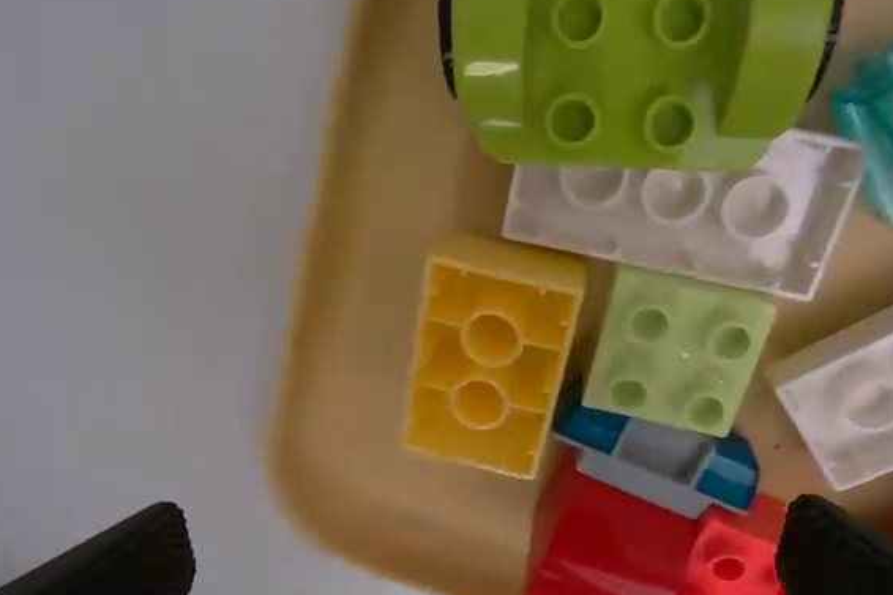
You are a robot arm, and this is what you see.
Along the gripper's pointing direction, the pale green block at (x=682, y=349) lies ahead of the fingertips by 2 in.
In this image, the depth of the long white block at (x=685, y=212) is roughly 5 in.
The yellow block at (x=494, y=355) lies ahead of the gripper tips, along the gripper axis, by 2 in.
To be aimed dead at the long white block at (x=685, y=212), I should move in my camera view up.
To grasp the small red block at (x=734, y=576), the jaws have to slide right.
